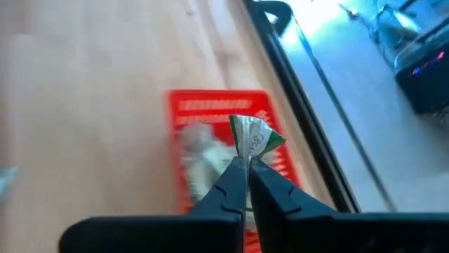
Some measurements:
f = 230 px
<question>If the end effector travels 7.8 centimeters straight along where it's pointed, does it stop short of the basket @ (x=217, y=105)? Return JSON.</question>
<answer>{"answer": true}</answer>
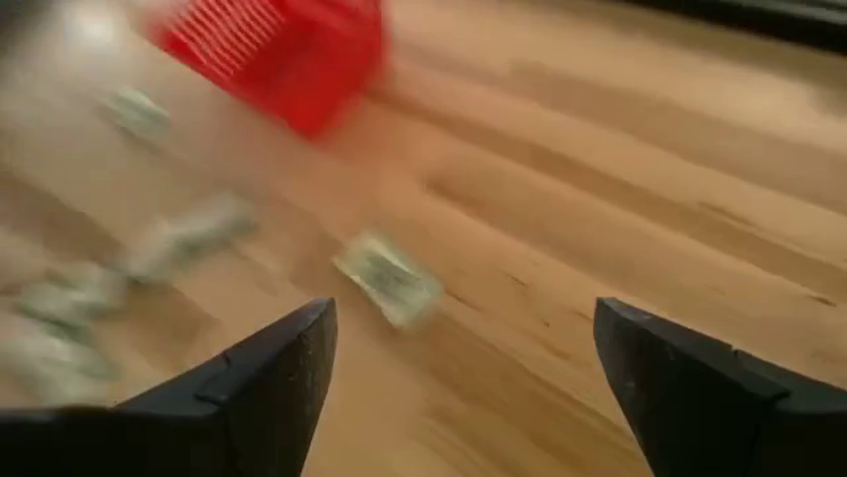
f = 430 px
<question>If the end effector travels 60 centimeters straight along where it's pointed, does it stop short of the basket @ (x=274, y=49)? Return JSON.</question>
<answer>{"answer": false}</answer>
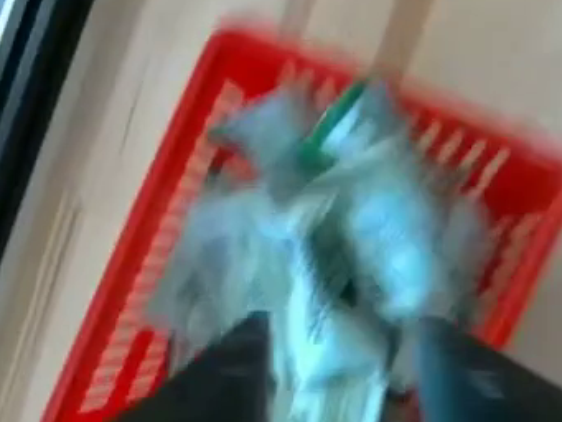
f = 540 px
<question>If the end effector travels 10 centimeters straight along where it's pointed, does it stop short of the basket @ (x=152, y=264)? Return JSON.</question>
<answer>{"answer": false}</answer>
